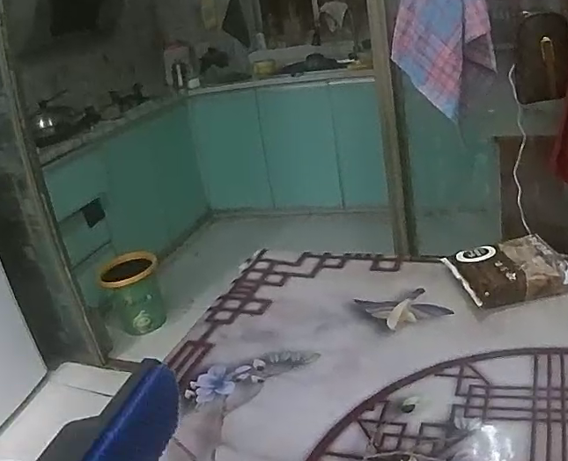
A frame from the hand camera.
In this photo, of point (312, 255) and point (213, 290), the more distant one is point (213, 290).
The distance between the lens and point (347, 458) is 1.5 ft.
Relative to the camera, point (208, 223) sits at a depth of 10.4 ft.
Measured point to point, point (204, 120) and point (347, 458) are 8.9 ft apart.
